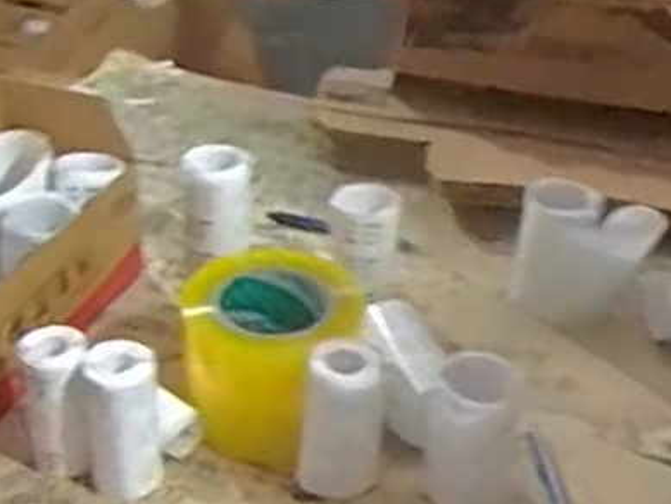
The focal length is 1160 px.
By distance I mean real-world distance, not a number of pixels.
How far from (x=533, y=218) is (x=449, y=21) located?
284 mm

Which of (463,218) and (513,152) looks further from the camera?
(513,152)

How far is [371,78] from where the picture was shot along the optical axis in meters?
1.254

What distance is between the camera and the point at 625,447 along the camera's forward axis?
81.1cm

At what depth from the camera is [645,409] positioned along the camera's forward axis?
0.861 meters

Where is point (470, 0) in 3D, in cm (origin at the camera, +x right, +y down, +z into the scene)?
(12.9, -24.0, 111.0)

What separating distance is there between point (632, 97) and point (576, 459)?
1.764 ft

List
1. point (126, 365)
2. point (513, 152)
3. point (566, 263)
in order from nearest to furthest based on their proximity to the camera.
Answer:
point (126, 365) → point (566, 263) → point (513, 152)

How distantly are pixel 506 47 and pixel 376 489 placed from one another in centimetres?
56.0

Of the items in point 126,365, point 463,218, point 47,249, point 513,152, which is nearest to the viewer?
point 126,365

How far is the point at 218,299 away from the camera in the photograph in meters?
0.792

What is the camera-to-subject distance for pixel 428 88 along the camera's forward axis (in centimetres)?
120.7

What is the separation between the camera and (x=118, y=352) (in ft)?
2.315

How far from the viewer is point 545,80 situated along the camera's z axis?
3.928 ft

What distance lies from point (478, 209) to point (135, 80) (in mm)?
460

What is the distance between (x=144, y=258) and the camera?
93.3 cm

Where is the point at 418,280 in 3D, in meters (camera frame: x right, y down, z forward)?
(0.069, 0.024, 0.964)

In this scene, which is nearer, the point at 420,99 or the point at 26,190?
the point at 26,190

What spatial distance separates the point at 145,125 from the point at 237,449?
0.485 m

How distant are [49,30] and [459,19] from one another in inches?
24.12

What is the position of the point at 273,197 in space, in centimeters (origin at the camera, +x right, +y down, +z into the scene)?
(-6.0, -5.2, 111.1)

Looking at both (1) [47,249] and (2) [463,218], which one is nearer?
(1) [47,249]

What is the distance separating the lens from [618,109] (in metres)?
1.218
